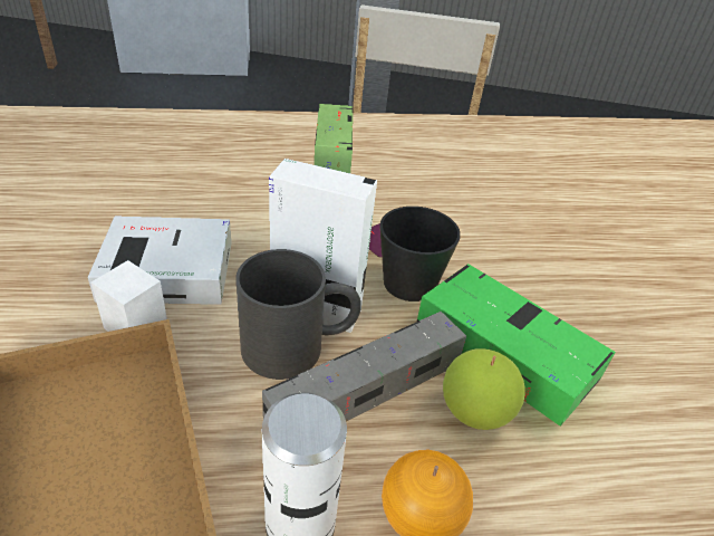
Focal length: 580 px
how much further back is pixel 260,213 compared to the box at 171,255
Pixel 260,213 sits 0.134 m further back.

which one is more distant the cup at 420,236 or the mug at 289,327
The cup sits farther back.

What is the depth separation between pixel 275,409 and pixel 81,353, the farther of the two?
Depth difference is 0.164 m.

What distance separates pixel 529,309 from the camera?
I'd estimate 0.591 m.

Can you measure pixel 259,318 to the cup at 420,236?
Close to 0.244 m.

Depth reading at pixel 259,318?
Approximately 0.501 m.

